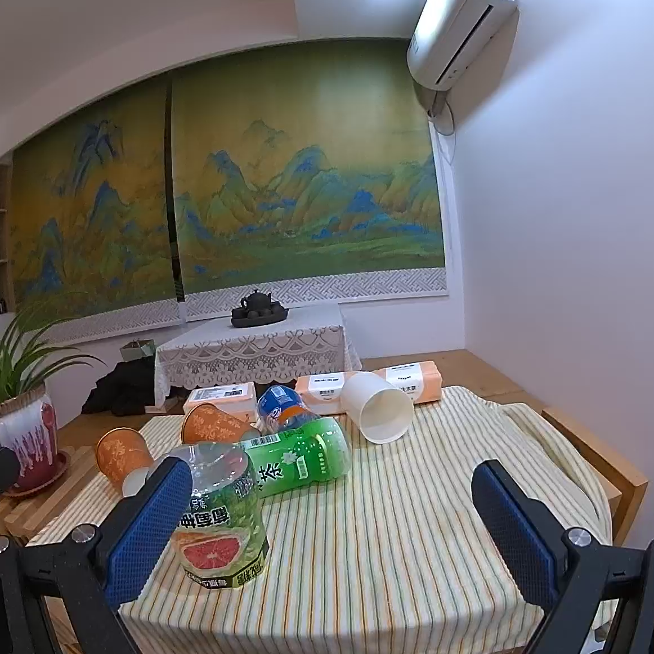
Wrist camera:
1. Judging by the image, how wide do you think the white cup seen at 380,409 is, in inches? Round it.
3 inches
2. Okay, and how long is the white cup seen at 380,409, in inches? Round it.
4 inches
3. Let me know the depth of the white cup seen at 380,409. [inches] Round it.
17 inches
